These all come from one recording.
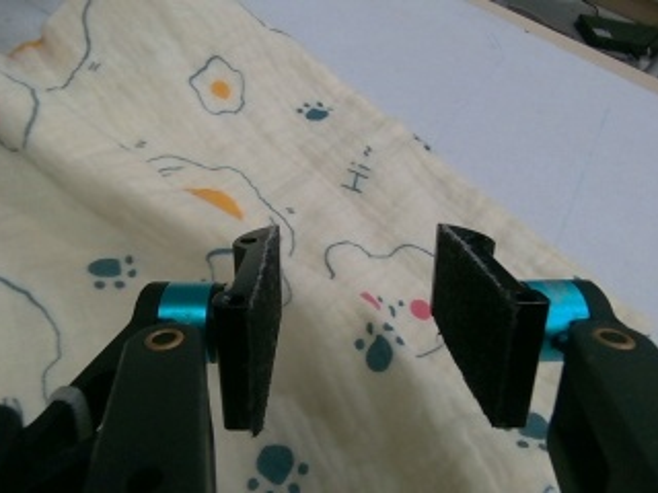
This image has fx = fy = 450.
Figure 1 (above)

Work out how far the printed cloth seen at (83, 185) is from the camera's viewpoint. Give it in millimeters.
152

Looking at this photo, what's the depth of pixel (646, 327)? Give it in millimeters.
184

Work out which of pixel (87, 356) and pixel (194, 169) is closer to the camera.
pixel (87, 356)

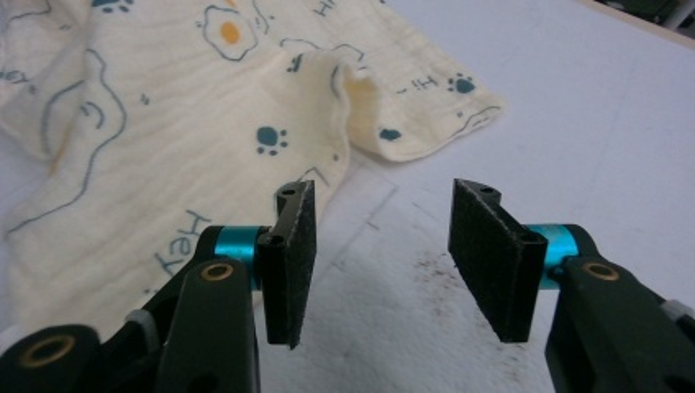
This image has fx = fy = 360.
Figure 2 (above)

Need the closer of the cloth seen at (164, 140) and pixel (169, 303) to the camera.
pixel (169, 303)

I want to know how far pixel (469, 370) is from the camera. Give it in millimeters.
121

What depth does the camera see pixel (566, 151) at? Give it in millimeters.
189

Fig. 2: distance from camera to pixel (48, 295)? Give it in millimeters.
120

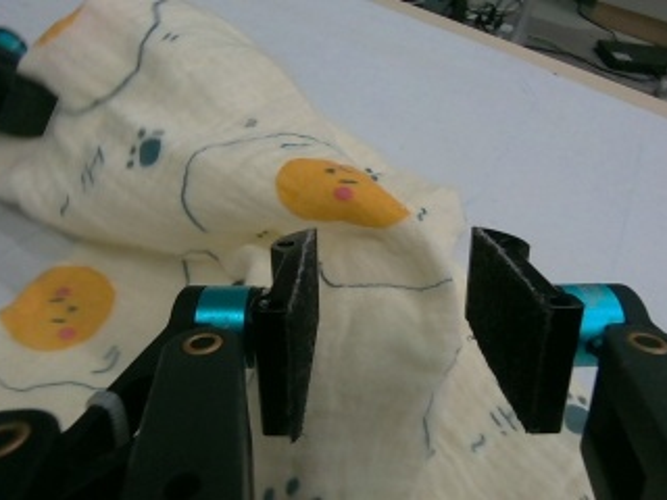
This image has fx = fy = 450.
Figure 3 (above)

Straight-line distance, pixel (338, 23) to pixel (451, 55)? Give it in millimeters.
88

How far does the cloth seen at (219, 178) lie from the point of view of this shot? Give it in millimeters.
145

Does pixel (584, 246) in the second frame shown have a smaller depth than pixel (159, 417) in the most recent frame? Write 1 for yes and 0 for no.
0

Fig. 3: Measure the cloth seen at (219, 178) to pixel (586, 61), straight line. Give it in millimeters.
2131

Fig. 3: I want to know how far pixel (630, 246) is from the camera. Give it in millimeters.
218

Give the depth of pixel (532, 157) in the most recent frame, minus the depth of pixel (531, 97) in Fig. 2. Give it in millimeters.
44

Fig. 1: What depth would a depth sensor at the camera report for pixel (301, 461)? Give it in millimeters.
122

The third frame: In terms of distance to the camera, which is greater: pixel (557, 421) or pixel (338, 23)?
pixel (338, 23)

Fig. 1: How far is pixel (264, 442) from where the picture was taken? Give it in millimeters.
130

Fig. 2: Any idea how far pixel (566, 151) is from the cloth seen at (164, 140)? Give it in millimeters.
200

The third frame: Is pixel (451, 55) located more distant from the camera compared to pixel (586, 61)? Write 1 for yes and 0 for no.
0

